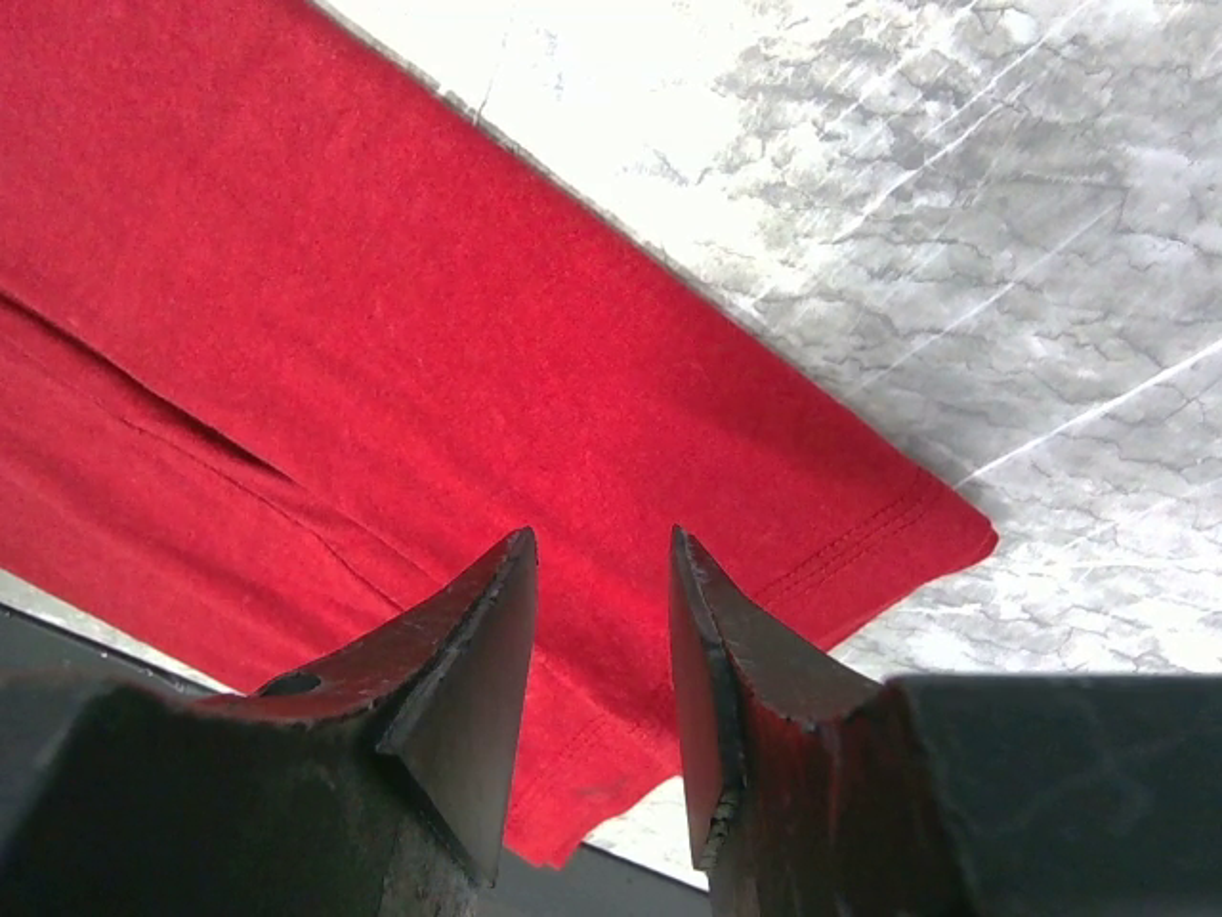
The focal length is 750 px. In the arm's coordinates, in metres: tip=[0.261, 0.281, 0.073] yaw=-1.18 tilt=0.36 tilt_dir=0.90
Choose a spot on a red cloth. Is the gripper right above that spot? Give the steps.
Red cloth: at (319, 348)
Spot straight below the gripper: (647, 413)
Offset right in the picture: about -0.090 m
Offset up in the picture: about 0.013 m
Picture right, in the arm's axes = (cos(yaw), sin(yaw)) = (cos(-1.18), sin(-1.18)) = (0.381, -0.925)
Picture up, in the arm's axes = (-sin(yaw), cos(yaw)) = (0.925, 0.381)
Move = offset right * picture right + offset up * picture up = -0.090 * (0.381, -0.925) + 0.013 * (0.925, 0.381) = (-0.022, 0.088) m
New position = tip + move = (0.261, 0.281) + (-0.022, 0.088) = (0.239, 0.369) m
Distance to move = sqrt((-0.022)^2 + 0.088^2) = 0.091 m
Lined up (within 0.02 m)? 0.091 >= 0.02, so no
